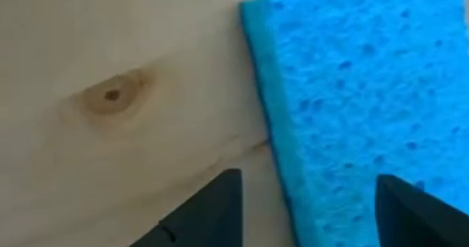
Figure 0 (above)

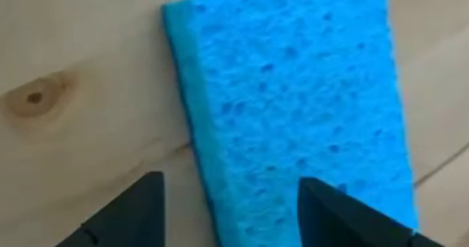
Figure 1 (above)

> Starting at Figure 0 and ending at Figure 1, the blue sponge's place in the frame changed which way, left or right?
Left
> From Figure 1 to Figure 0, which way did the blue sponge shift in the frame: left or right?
Right
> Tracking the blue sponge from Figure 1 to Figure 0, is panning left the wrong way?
Yes
